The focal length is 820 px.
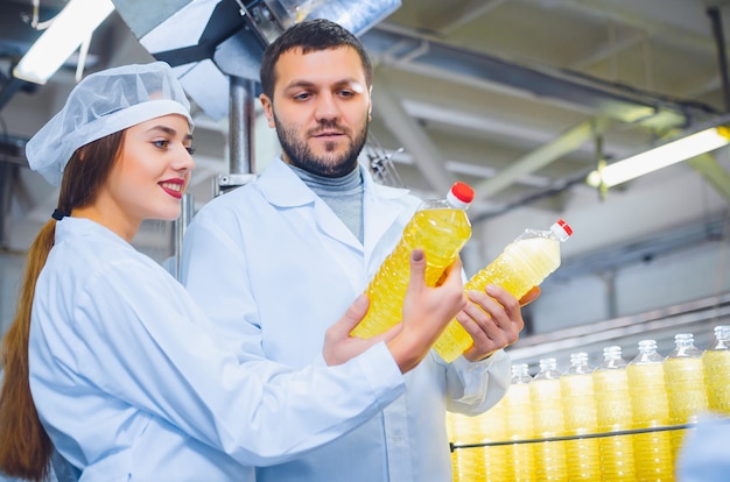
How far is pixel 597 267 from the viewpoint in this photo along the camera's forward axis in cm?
1054

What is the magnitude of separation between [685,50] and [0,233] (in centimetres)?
687

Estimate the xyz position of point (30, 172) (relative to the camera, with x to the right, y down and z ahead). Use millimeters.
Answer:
(-3416, -697, 8336)

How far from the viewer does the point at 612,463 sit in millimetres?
2107

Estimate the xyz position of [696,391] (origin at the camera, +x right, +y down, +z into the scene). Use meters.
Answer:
(0.85, 0.39, 2.08)

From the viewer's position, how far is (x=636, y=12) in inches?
253

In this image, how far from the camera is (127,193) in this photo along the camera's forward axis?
5.63 feet

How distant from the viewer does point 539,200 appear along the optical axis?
10.0 metres

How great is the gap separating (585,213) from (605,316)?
1539 millimetres

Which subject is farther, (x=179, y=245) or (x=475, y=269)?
(x=475, y=269)

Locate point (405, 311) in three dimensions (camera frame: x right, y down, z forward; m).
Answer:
(0.07, 0.13, 1.47)

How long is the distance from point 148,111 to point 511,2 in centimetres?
548

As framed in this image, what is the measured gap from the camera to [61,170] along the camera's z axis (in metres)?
1.86

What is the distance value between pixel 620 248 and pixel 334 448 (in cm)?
875

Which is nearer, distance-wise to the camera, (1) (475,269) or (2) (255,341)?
(2) (255,341)

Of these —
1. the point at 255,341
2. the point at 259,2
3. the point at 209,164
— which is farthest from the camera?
the point at 209,164

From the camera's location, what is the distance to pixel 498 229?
1134 cm

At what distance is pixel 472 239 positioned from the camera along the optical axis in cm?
1086

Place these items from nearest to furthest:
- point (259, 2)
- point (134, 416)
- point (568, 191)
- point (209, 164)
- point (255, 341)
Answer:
point (134, 416) → point (255, 341) → point (259, 2) → point (209, 164) → point (568, 191)

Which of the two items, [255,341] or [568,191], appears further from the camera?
[568,191]

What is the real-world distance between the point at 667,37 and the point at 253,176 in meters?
5.99

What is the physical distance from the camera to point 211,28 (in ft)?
7.94

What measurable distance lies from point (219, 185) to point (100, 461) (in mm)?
1194
